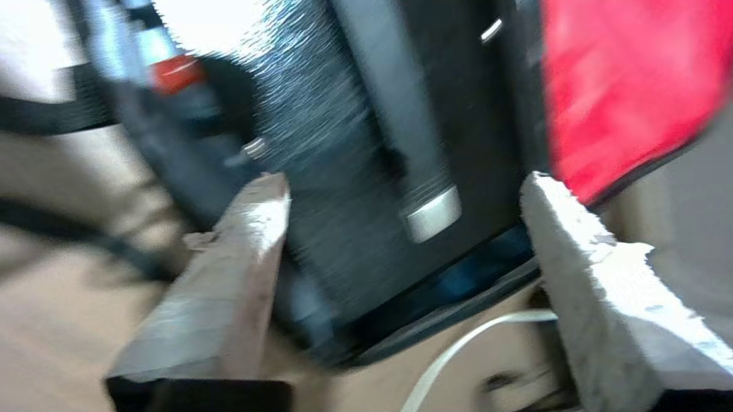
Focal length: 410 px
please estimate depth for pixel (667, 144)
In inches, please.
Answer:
Close to 12.7 inches.
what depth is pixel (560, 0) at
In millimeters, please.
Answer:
243 millimeters, roughly.
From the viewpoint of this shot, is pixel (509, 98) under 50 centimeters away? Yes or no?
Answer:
yes
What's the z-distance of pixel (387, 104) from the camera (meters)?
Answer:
About 0.223 meters.
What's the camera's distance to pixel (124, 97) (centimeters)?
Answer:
It's roughly 17.1 centimeters from the lens.
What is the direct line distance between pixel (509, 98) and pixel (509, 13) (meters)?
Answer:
About 0.052 meters apart.
